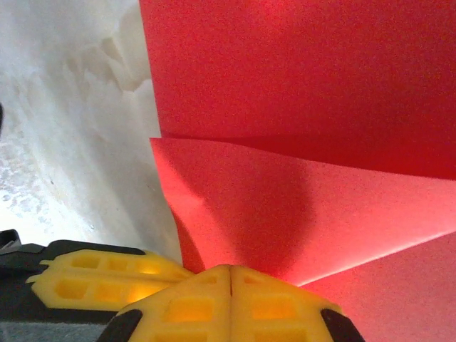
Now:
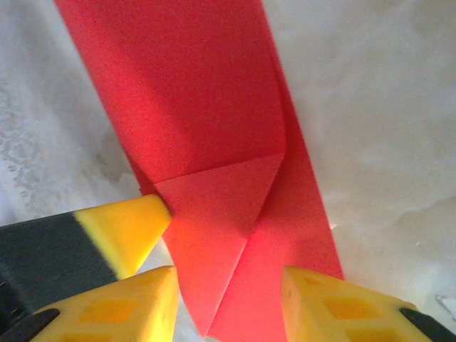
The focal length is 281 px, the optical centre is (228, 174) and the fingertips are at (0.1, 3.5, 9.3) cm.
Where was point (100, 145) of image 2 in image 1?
[116, 25]
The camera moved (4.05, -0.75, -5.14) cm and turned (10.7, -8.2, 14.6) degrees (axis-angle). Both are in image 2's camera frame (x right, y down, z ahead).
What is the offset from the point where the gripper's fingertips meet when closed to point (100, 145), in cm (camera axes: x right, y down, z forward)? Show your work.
In image 1: (116, 25)
Lens distortion: small
Corrected for the turn = (116, 25) rotated by (-10.7, 8.2, -14.6) degrees = (142, 116)
Parallax in x = 142 - 100 = 42 px
Pixels from centre = 142 - 228 = -86 px
Depth = (focal length · move right - pixels from centre · move ahead) / parallax = (281 · 4.05 - (-86) · (-5.14)) / 42 = (1138.05 - 442.04) / 42 = 696.01 / 42 = 16.6 cm
Right of the camera = (x - centre x) · depth / focal length = (100 - 228) · 16.6 / 281 = -7.6 cm
Down from the camera = (y - centre y) · depth / focal length = (145 - 174) · 16.6 / 281 = -1.7 cm
From the fingertips = (right, down, depth) - fingertips = (-7.6, -1.7, 16.6) - (0.1, 3.5, 9.3) = (-7.7, -5.2, 7.3) cm
Would the fingertips close on that exact spot? no
